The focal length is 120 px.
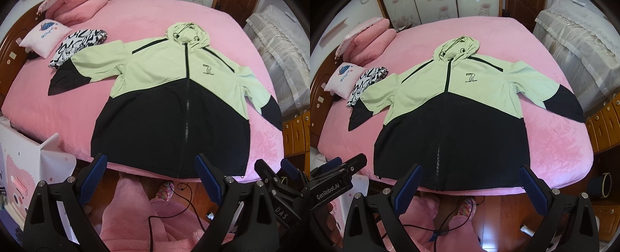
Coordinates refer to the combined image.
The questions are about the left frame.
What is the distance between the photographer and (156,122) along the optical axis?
384 millimetres

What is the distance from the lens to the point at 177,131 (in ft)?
1.22

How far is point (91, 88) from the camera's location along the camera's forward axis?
467 millimetres

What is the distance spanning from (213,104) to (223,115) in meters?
0.06

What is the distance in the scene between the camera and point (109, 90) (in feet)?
1.51

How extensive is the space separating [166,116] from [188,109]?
80 mm

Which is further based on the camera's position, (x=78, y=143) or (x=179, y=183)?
(x=179, y=183)

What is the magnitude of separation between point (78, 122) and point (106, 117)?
154mm

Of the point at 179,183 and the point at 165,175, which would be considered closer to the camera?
the point at 165,175

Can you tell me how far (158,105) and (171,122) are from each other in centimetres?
7.4

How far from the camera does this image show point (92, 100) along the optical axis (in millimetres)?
451

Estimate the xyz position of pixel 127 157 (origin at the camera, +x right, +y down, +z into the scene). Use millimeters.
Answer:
(-75, 105, 354)

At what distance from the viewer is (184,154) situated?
0.35 m

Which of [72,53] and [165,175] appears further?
[72,53]

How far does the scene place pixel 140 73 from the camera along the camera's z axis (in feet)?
1.47

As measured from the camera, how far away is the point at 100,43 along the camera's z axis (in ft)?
1.81

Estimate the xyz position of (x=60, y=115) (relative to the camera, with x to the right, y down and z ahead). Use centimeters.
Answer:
(-42.7, -3.5, 43.5)

